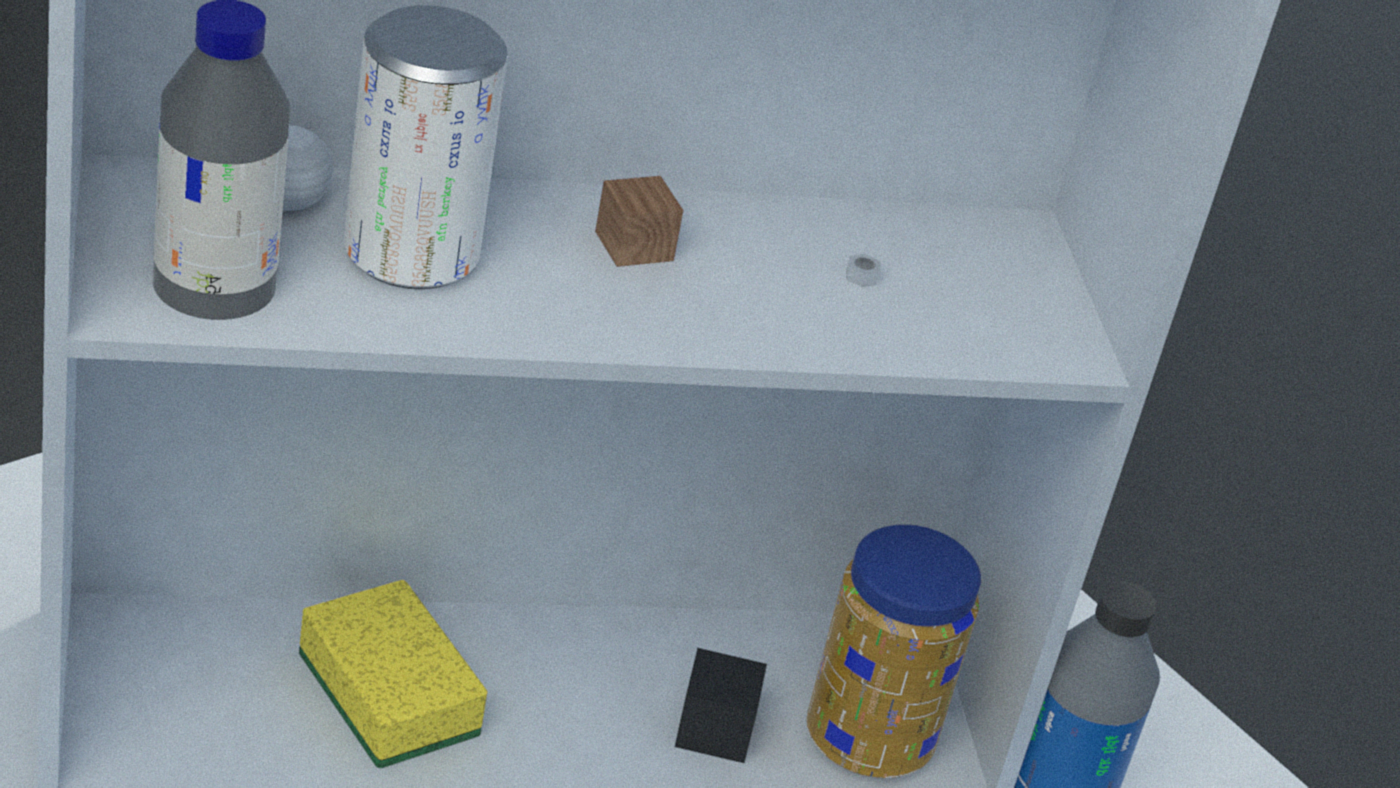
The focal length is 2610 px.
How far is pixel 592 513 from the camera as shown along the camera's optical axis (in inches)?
58.58

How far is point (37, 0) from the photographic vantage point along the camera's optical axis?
140.26 inches

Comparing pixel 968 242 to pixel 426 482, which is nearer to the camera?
pixel 968 242

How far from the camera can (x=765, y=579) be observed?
1539 mm

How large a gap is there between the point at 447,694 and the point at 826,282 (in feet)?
1.018

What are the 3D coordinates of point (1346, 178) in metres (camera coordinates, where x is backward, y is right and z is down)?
(-3.766, 0.932, -0.311)

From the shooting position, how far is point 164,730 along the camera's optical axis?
4.591ft

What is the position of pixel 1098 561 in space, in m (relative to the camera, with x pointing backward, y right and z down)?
(-2.981, 0.455, 0.191)

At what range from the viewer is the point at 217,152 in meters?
1.149

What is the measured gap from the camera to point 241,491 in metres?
1.442

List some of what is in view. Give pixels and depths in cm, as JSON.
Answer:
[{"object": "jar", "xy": [894, 650], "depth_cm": 139.4}]

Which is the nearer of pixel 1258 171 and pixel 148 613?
pixel 148 613

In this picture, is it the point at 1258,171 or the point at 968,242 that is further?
the point at 1258,171

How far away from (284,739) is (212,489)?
0.472 feet

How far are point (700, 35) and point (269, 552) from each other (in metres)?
0.400

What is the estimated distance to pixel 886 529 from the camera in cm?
142.4

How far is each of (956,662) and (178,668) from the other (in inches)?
16.80

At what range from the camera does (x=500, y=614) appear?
1.514 meters
